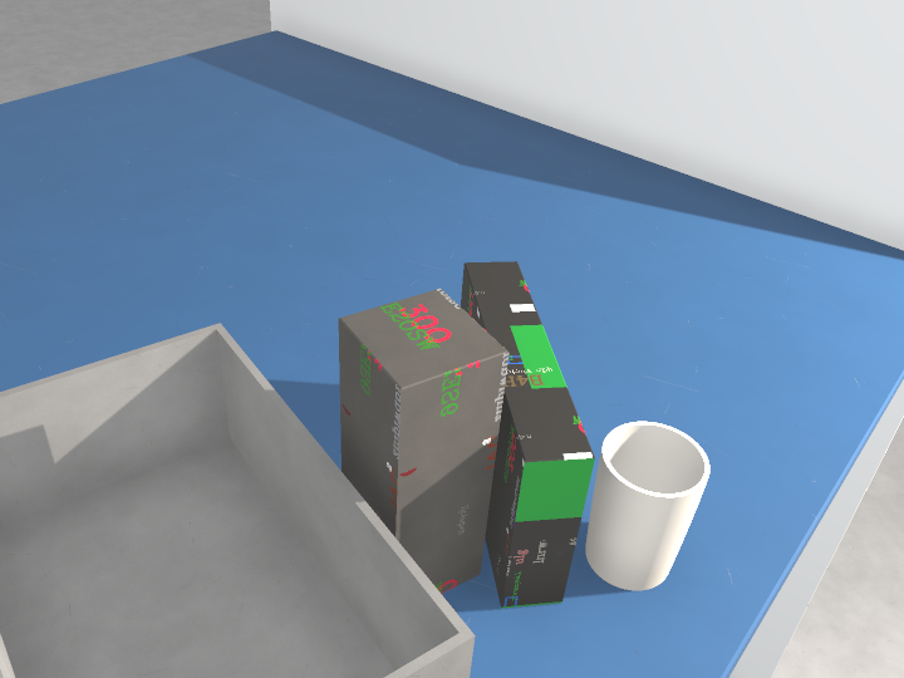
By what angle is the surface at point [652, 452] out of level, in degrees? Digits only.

88

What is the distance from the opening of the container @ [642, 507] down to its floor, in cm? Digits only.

8.2

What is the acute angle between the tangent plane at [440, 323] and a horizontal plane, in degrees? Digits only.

0

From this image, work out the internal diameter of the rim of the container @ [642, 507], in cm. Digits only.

5.5

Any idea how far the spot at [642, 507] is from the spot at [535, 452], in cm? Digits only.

8.1

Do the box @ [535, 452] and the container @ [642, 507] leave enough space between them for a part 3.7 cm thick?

No

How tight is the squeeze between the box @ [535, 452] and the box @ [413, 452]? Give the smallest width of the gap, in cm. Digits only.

0.8

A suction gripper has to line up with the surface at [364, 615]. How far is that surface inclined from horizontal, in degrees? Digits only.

89

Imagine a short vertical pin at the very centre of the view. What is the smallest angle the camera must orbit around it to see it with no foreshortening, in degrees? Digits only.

37

